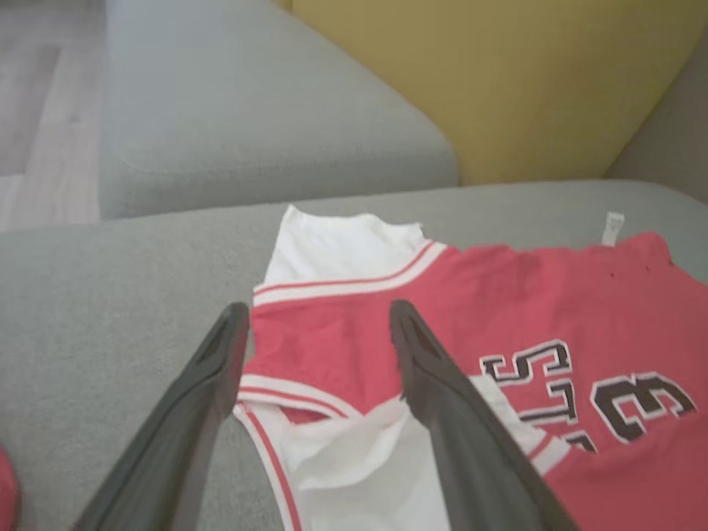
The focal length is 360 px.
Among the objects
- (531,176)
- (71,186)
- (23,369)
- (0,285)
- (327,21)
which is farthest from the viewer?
(327,21)

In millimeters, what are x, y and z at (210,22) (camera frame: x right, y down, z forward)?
(-336, -573, 827)

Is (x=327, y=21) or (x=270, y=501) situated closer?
(x=270, y=501)

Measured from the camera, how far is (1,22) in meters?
1.716

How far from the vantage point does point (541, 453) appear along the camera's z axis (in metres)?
0.188

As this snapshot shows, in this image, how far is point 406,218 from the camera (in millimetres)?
372

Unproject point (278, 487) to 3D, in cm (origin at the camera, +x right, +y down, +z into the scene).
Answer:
(-3.7, 10.9, 16.8)

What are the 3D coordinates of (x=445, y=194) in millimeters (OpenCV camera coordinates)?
(105, -83, 437)

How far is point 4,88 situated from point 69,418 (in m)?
1.703

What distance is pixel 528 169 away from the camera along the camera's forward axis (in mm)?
654

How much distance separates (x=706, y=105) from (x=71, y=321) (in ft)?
3.048

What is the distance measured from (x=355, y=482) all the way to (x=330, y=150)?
0.447 meters

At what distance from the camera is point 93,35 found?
5.681 ft

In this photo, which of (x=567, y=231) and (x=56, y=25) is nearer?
(x=567, y=231)

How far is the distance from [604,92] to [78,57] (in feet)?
6.498

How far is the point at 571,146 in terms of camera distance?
647mm

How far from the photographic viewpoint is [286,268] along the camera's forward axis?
0.275 meters

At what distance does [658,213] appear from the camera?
19.57 inches

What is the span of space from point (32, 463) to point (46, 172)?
1.062 metres

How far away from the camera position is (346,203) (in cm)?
38.8

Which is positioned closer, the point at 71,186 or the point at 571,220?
the point at 571,220

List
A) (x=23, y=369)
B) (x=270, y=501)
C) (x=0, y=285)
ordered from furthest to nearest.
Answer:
(x=0, y=285) → (x=23, y=369) → (x=270, y=501)

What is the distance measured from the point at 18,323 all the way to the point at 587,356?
384 millimetres
